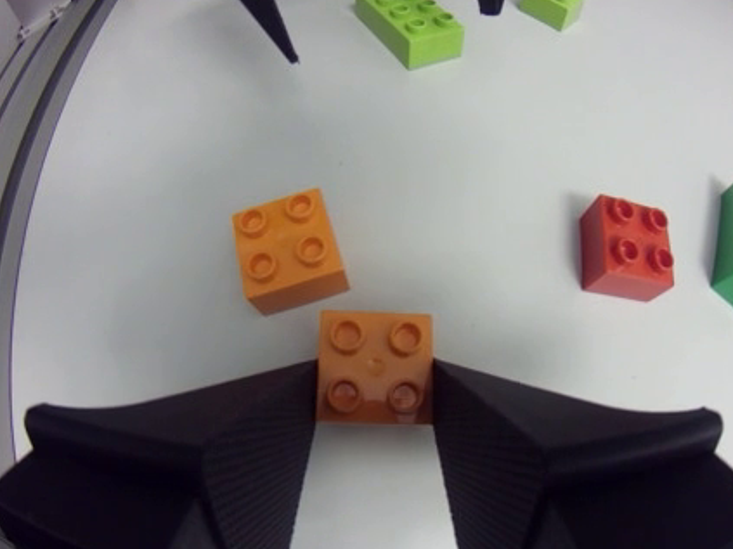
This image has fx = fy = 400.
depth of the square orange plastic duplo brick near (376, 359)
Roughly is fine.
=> 0.11 metres
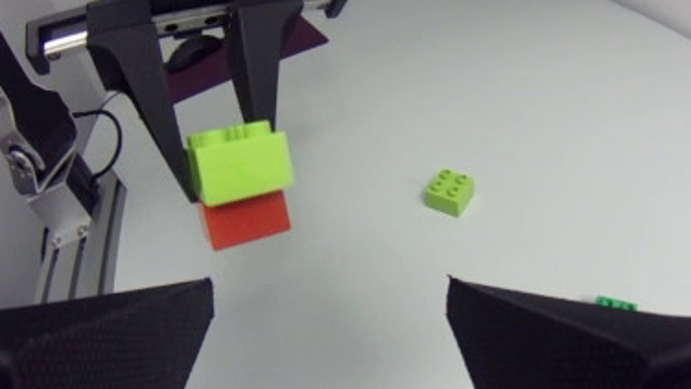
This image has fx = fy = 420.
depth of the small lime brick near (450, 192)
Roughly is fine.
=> 0.33 metres
